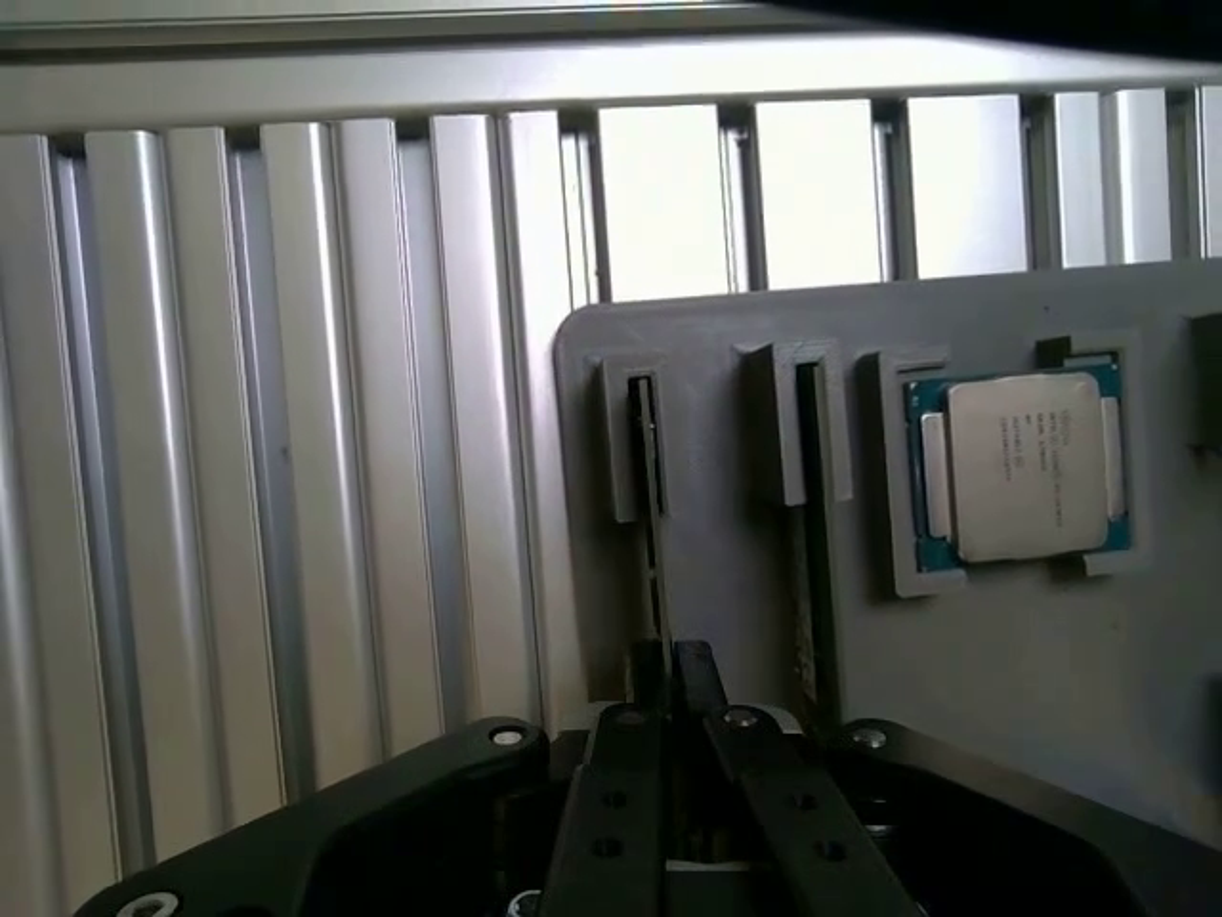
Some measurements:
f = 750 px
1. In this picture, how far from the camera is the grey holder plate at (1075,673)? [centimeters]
18.7 cm
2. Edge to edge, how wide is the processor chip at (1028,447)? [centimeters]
3.8 cm
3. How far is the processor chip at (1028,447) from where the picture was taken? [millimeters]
169 mm
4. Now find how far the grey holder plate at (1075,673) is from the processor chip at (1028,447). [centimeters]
6.3 cm
